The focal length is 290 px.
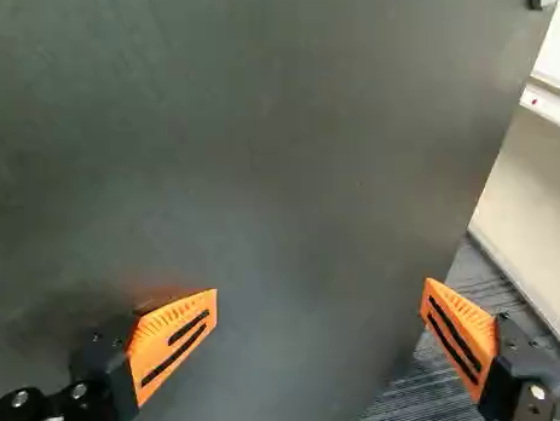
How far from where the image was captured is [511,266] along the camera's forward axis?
3.328ft

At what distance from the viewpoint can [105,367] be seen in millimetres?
108

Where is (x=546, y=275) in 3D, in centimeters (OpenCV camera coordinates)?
(91.1, 22.0, 87.9)

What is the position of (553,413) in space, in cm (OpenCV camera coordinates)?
(9.4, 7.0, 8.4)

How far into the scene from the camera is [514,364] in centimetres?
10.2

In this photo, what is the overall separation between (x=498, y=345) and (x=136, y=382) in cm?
15.3

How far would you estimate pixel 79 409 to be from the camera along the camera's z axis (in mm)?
98

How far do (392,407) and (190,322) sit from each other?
897 millimetres

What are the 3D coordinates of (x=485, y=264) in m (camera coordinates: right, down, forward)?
(0.856, 0.224, 1.103)

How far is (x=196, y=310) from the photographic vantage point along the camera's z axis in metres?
0.165

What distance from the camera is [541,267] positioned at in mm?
895

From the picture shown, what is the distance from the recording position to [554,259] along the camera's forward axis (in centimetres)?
84.3

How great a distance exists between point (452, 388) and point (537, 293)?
1.564 feet

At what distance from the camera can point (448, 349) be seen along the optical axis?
0.455 feet

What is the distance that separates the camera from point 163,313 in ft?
0.474
